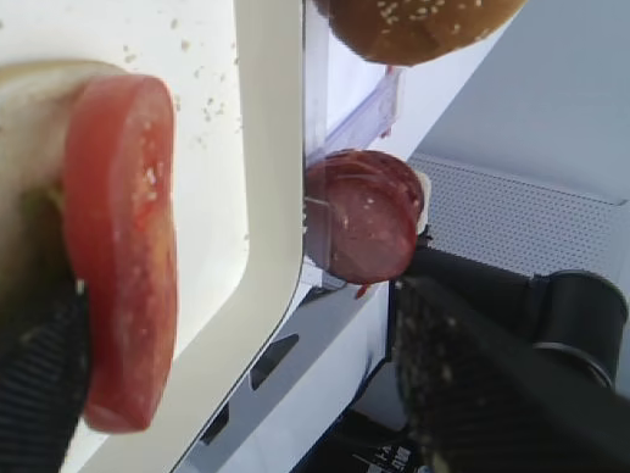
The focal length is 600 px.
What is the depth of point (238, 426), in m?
0.479
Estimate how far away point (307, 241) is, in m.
0.281
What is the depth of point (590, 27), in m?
1.451
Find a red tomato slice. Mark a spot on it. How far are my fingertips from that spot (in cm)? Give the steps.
Where the fingertips would meet: pixel (246, 321), depth ≈ 12.1 cm
Red tomato slice: pixel (120, 231), depth ≈ 12.6 cm
Ahead = object depth − fingertip depth = 12.6 − 12.1 = 0.5 cm
Right of the fingertips ≈ -2.7 cm
Down from the fingertips ≈ -1.8 cm
Total distance = √(ahead² + right² + down²) = √(0.5² + (-2.7)² + (-1.8)²) = 3.3 cm
